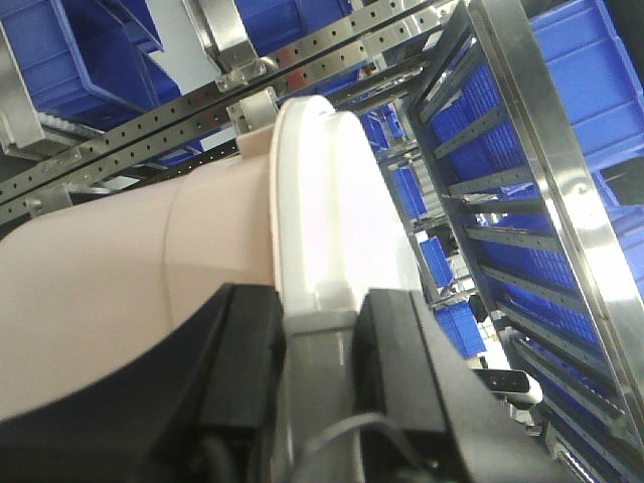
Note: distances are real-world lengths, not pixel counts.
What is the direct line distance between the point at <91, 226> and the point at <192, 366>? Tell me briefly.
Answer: About 10.0 cm apart.
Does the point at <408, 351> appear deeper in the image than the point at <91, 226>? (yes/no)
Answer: no
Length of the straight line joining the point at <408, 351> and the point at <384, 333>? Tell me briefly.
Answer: Looks like 0.6 cm.
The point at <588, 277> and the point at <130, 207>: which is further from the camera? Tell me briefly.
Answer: The point at <588, 277> lies farther out.
